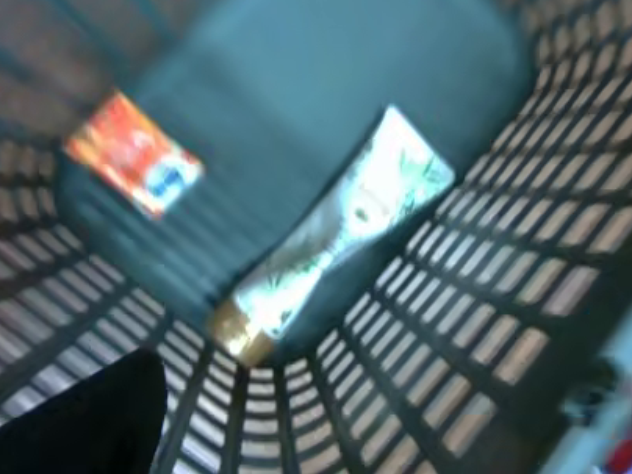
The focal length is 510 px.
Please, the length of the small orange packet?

7.8 cm.

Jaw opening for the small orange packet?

5.0 cm.

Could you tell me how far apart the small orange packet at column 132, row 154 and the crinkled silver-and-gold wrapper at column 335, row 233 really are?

14.5 cm.

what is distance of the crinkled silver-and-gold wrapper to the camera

35.7 cm.

